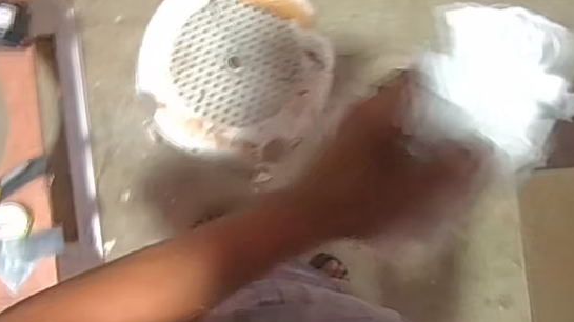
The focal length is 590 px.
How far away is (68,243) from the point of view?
131.6cm

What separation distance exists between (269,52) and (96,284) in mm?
684

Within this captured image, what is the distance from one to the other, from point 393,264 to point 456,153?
108.0 cm

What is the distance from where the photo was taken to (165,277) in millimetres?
359

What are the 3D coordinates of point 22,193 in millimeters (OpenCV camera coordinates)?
(-433, 54, 919)

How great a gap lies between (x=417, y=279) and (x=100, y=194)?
75.4cm

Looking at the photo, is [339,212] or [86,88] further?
[86,88]

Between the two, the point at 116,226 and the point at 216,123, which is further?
the point at 116,226

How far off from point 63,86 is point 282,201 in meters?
1.100

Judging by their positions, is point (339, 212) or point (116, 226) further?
point (116, 226)

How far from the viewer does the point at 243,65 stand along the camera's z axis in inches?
38.08

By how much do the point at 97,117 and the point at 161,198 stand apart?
9.72 inches

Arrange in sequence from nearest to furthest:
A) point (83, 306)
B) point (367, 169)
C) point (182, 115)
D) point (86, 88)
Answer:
1. point (83, 306)
2. point (367, 169)
3. point (182, 115)
4. point (86, 88)

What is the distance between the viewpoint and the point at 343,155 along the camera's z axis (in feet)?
1.224

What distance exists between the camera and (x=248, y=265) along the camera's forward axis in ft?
1.249

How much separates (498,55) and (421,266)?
3.638ft

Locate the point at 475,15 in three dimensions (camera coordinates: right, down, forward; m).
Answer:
(0.108, -0.085, 0.355)

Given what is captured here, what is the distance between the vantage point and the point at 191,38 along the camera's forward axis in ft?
3.118

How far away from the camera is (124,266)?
1.171 ft

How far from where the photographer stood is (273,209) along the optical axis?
14.90 inches

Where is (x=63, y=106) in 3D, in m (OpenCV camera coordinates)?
(-0.525, -0.126, 1.321)

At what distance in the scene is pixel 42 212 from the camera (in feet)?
3.048

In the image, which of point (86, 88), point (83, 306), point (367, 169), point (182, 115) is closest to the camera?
point (83, 306)
